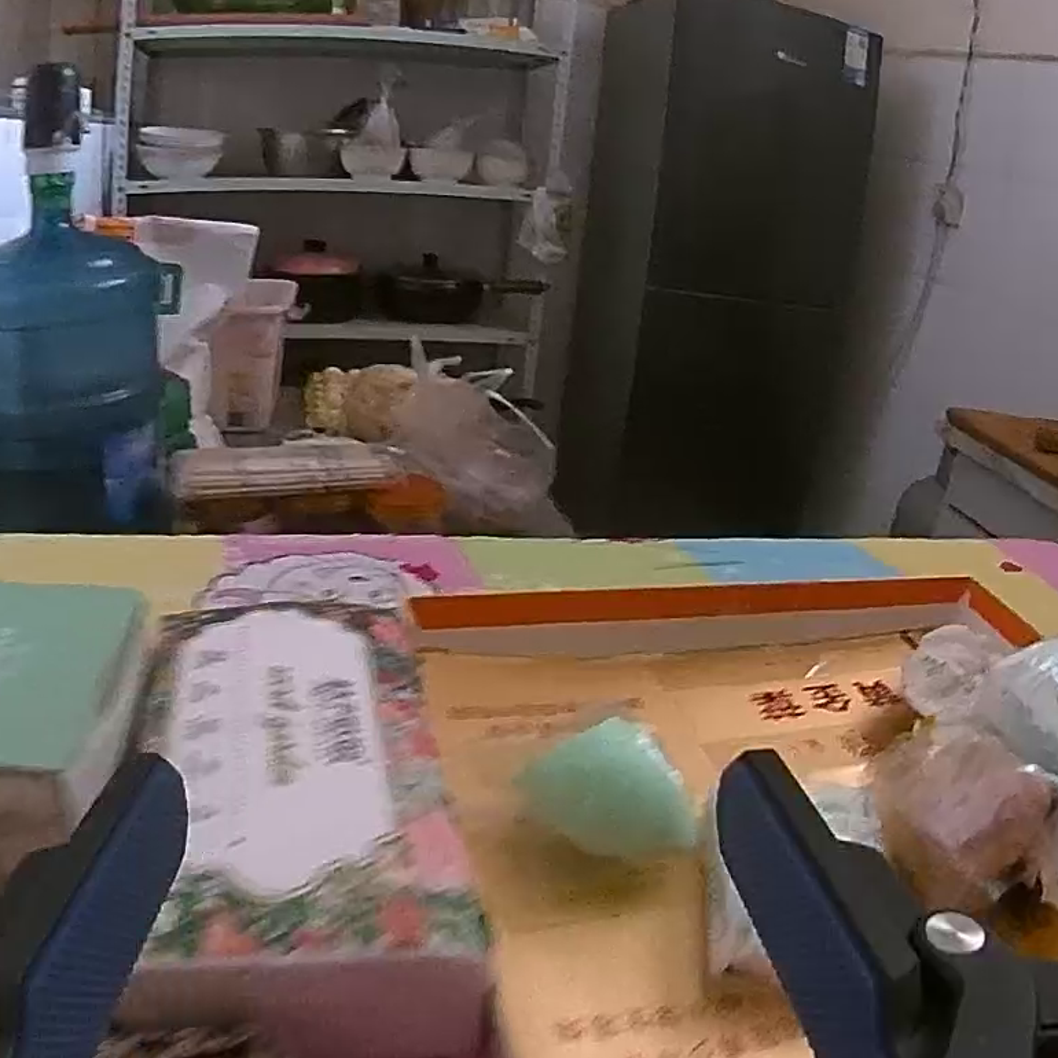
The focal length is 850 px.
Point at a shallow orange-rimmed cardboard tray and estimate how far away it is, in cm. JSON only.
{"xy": [687, 612], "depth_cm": 35.3}
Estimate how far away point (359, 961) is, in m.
0.153
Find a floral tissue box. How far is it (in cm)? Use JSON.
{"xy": [302, 788], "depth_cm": 19.1}
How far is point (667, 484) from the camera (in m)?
2.008
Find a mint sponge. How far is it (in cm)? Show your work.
Pixel: (605, 790)
Endpoints: (549, 837), (674, 768)
Size in pixels = √((674 - 549)² + (837 - 768)²) = 143 px
Real size ≈ 4.2 cm
Depth = focal length · real size / size in pixels = 850 · 4.2 / 143 = 25.0 cm
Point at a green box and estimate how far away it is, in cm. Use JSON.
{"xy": [14, 691], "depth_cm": 19.8}
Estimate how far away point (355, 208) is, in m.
2.015
